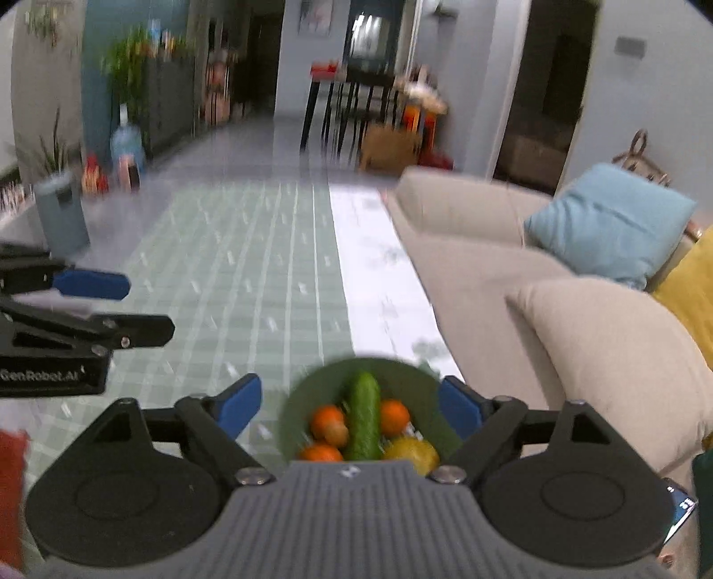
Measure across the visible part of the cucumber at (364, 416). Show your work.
True size: about 3.5 cm
Opposite edges: (347, 416), (379, 416)
Apparent size = 379 - 347 = 32 px
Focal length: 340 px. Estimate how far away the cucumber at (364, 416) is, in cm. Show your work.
Depth = focal length * true size / apparent size = 340 * 3.5 / 32 = 37.2 cm
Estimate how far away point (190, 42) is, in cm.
251.8
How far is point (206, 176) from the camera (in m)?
2.165
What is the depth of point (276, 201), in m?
0.874
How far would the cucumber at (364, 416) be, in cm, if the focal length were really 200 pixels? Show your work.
Depth = focal length * true size / apparent size = 200 * 3.5 / 32 = 21.9 cm
